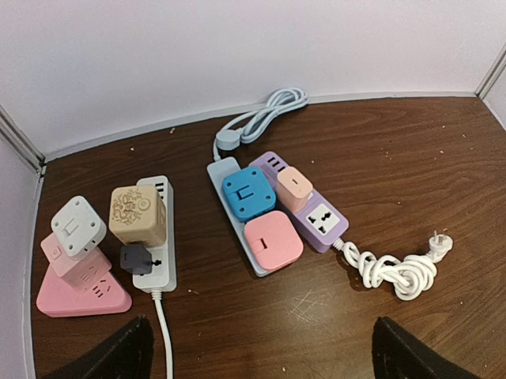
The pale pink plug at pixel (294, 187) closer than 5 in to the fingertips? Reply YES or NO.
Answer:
NO
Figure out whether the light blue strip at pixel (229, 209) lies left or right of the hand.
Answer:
left
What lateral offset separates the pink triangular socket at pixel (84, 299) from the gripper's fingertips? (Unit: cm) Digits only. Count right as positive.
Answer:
-22.1
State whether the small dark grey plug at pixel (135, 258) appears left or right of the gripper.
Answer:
left
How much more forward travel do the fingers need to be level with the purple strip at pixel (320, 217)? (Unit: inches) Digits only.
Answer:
9.2
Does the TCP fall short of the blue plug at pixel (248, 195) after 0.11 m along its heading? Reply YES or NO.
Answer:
YES
